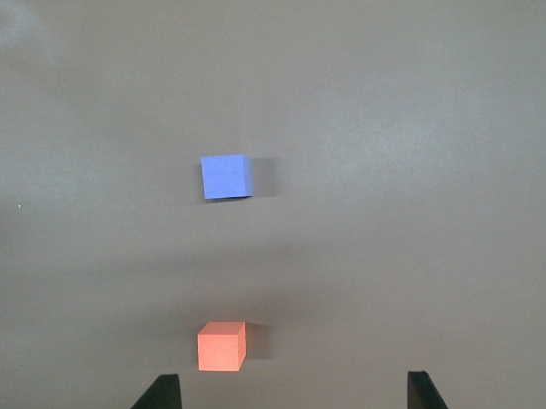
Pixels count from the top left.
> How far vertically does the blue block at (225, 173) sit from the gripper's forward line, in the gripper's own frame?
Up 10.9 centimetres
> 70 centimetres forward along the gripper axis — would that still leave it short of the blue block at (225, 173)? Reply YES or NO.
NO
> Do we move right or left to line up with the blue block at (225, 173)?
Left
